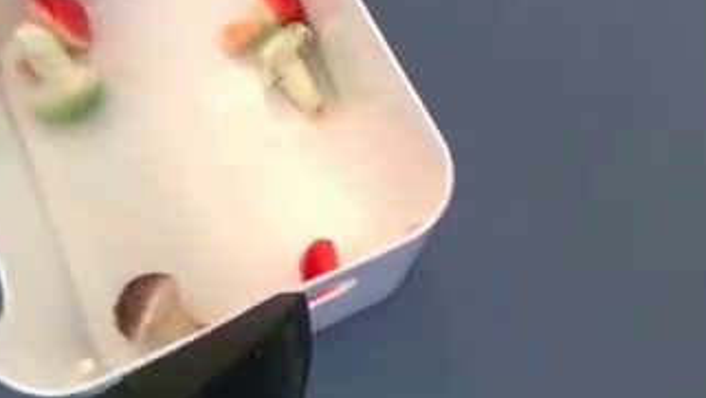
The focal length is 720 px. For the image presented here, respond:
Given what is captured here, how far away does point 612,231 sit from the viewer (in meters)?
0.291

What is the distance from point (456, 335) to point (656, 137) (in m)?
0.130

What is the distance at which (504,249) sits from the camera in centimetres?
29.0

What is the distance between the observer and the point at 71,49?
1.040ft

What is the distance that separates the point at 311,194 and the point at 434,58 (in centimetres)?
8.9

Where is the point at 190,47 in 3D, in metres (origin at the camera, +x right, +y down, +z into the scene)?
(-0.070, -0.067, 0.328)

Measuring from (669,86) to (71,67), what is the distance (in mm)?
261

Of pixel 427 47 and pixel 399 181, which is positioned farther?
pixel 427 47

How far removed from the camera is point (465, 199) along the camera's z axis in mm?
300

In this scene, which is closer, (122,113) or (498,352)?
(498,352)

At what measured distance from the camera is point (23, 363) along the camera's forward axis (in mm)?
205

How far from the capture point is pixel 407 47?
33.1 centimetres

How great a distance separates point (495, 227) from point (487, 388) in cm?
6.7

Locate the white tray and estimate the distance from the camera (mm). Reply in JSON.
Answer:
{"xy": [394, 102], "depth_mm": 243}

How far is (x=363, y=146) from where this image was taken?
298mm

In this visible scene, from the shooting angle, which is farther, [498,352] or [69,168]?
[69,168]

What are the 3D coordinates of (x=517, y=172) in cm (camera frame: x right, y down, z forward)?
(7.2, -1.2, 30.3)

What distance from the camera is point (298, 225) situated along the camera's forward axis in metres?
0.292
